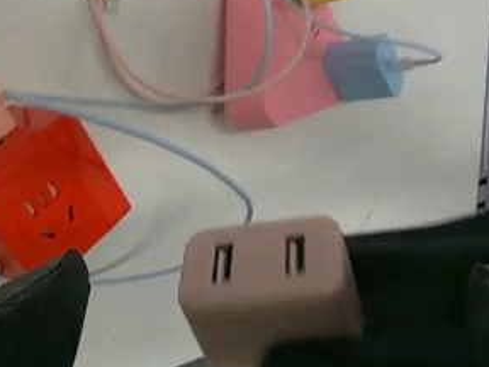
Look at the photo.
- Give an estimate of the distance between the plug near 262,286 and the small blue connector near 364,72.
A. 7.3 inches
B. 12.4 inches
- B. 12.4 inches
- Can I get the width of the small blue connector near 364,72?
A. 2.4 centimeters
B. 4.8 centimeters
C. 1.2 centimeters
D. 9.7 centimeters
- B. 4.8 centimeters
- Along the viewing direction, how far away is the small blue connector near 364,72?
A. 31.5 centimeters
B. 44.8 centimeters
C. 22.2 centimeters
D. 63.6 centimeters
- B. 44.8 centimeters
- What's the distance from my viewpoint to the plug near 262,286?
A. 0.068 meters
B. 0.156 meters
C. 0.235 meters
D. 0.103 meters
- B. 0.156 meters
